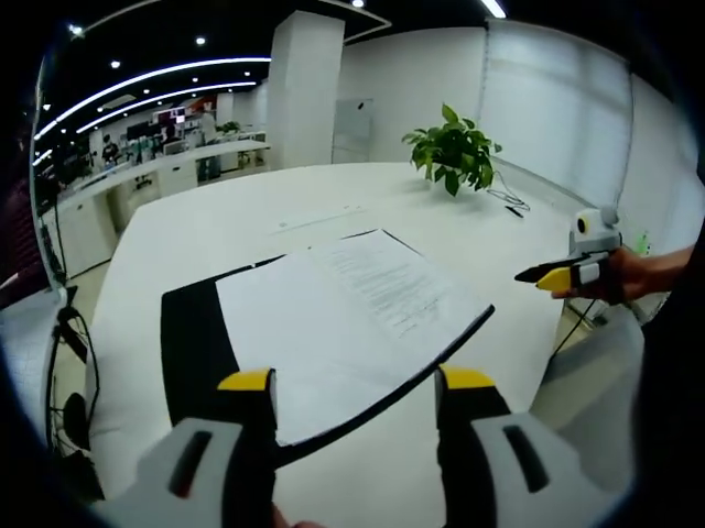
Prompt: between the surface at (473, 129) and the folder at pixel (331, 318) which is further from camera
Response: The surface at (473, 129) is deeper.

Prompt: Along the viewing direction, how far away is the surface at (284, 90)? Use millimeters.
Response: Approximately 2058 mm.

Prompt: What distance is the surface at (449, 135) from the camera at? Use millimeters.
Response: Looks like 761 mm.

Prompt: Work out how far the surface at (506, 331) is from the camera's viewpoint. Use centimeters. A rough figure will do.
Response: I'd say 31 cm.

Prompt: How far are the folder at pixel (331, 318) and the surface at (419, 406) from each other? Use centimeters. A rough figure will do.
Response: Somewhere around 16 cm.

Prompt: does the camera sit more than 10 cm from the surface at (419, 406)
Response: yes

